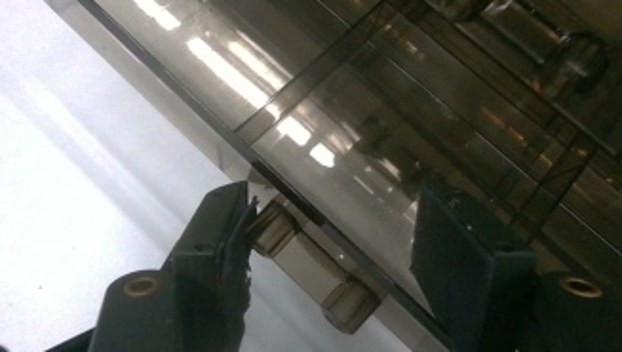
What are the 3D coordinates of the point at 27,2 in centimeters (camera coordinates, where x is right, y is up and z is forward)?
(-11.6, 7.1, 16.5)

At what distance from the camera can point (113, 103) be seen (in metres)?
0.16

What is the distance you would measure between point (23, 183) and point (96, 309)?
2.06 inches

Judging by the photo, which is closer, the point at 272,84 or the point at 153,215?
the point at 153,215

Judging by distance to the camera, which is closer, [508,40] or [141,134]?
[508,40]

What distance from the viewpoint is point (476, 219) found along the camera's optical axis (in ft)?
0.26

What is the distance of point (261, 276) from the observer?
14.5 cm

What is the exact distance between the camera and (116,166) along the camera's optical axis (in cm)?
14.9

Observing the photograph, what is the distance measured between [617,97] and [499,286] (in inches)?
1.95

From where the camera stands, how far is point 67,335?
0.420 ft

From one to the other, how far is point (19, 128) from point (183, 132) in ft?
0.20

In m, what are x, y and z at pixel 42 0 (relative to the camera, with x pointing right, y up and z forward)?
(-0.110, 0.072, 0.167)

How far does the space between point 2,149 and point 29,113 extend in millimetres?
16

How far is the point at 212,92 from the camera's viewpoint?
0.16 metres

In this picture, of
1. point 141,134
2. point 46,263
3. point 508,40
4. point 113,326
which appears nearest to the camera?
point 113,326

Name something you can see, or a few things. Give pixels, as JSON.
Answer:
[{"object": "little handle", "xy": [314, 269]}]

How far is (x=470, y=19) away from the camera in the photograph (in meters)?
0.09

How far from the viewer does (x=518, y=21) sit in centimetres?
8.8
